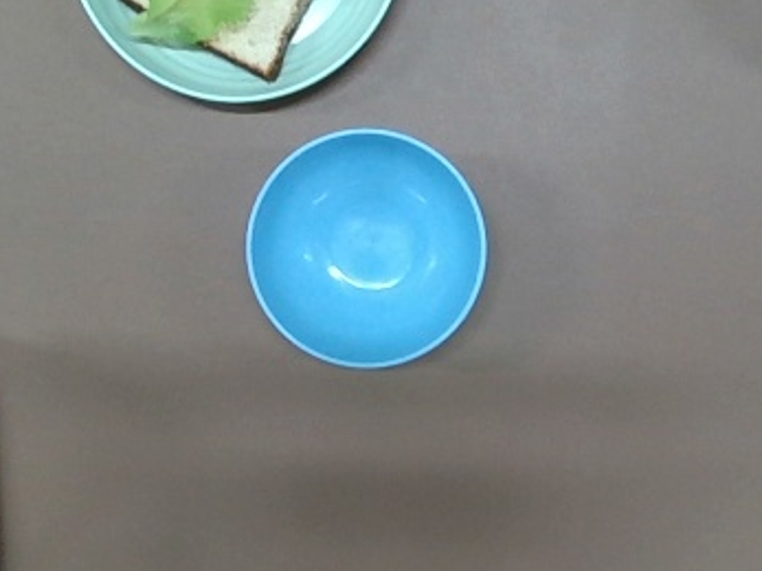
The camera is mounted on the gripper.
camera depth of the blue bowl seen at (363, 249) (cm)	52.0
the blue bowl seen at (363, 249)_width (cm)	13.6
